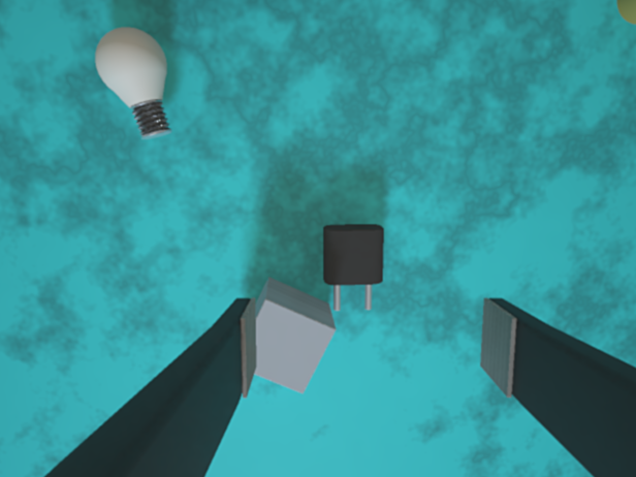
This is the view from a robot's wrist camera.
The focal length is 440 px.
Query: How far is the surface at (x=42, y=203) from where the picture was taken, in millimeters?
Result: 255 millimeters.
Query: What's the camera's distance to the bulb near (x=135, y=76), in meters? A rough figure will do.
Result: 0.22 meters.
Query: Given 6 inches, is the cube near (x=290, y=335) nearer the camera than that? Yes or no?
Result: No.
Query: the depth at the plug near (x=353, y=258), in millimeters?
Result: 253 millimeters.
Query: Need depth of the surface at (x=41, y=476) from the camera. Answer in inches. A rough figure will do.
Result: 11 inches.
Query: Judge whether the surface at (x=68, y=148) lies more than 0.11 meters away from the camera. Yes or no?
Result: Yes.
